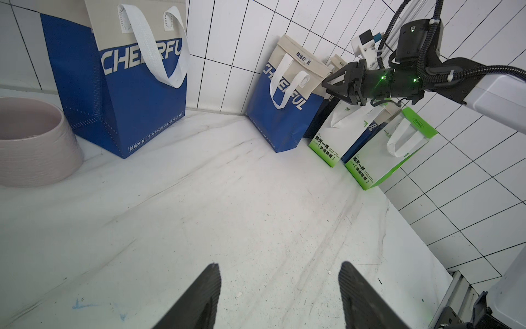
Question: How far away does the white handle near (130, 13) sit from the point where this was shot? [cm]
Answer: Roughly 25.7 centimeters

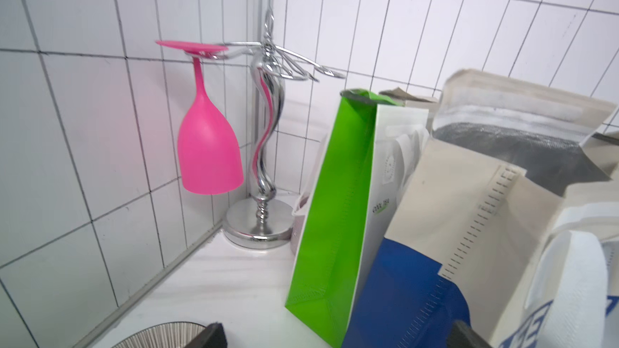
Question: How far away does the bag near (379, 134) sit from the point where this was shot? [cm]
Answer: Roughly 19.4 centimeters

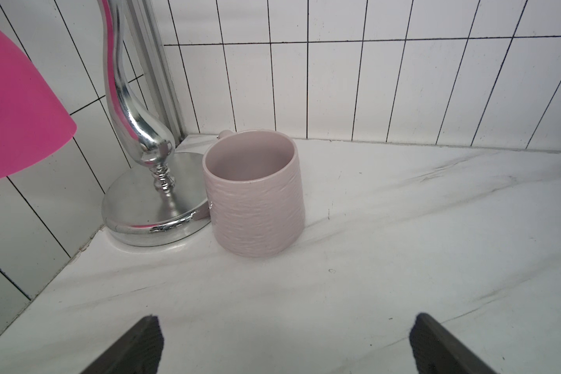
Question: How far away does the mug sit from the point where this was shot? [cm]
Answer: Roughly 21.8 centimeters

